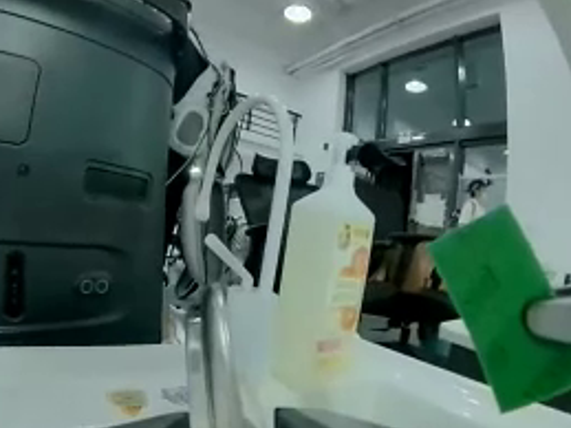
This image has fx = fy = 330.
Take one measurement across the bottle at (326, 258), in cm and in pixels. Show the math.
Actual size ≈ 31.7 cm
Edges: (306, 394), (345, 134)
Size in the image = √((345 − 306)² + (394 − 134)²) = 263 px
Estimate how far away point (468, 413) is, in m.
0.294
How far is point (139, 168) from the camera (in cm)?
53.5
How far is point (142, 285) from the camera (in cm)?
56.0
